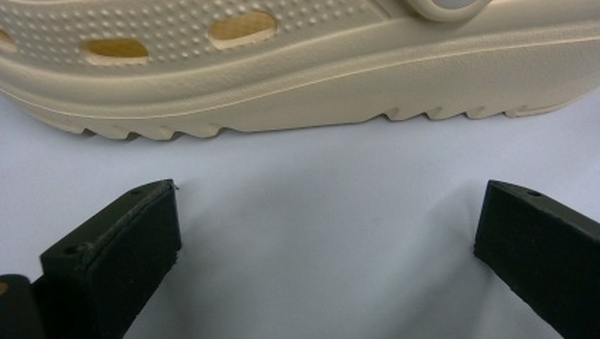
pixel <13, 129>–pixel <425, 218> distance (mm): 173
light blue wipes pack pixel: not in view
